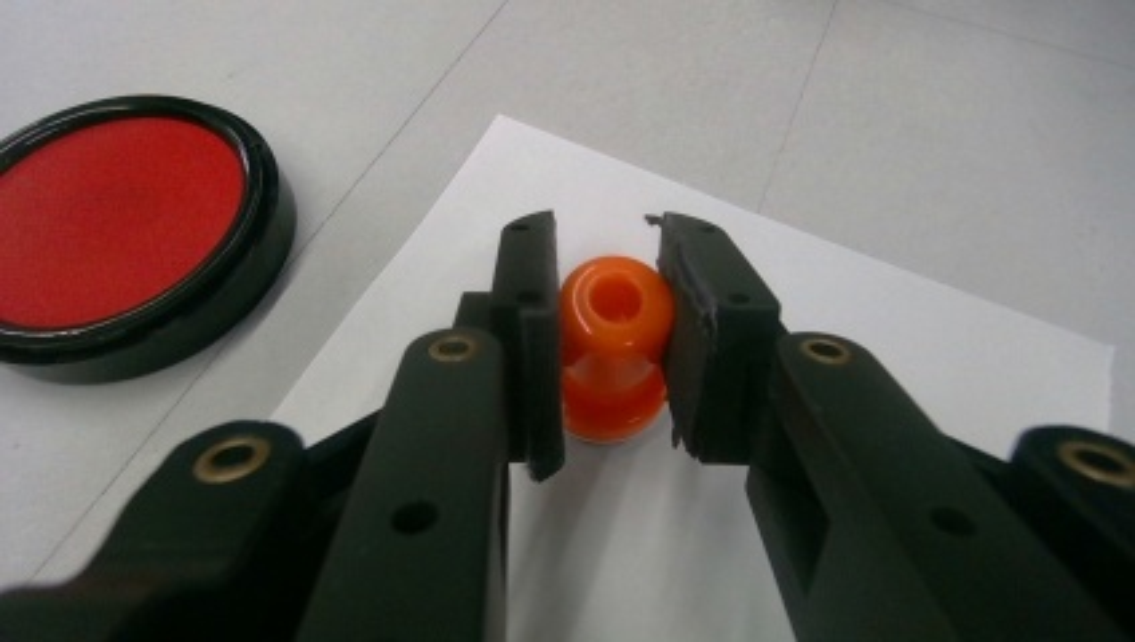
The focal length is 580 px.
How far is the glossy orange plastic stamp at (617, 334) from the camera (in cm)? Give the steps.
Actual span ≈ 3.3 cm
Endpoints: (617, 258), (617, 440)
Apparent span = 440 - 258 = 182 px
Depth = focal length × actual span / apparent span = 580 × 3.3 / 182 = 10.5 cm
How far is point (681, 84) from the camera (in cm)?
16.0
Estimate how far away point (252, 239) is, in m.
0.119
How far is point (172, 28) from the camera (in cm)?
16.7
